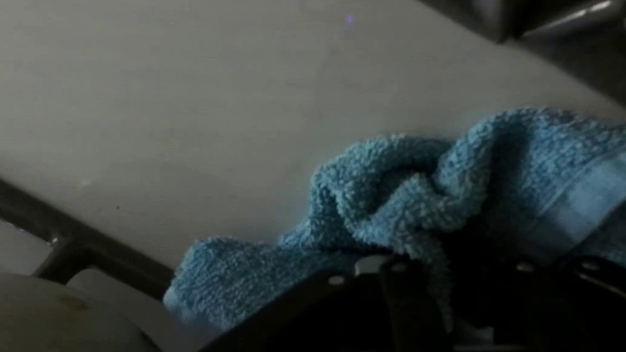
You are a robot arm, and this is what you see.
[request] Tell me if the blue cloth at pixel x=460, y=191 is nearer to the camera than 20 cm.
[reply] Yep
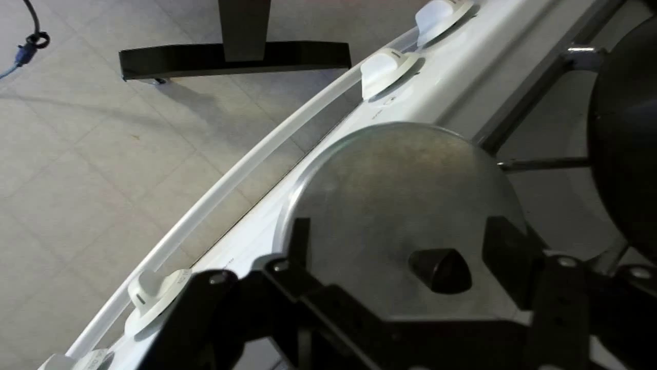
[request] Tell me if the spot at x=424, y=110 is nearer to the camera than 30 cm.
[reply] Yep
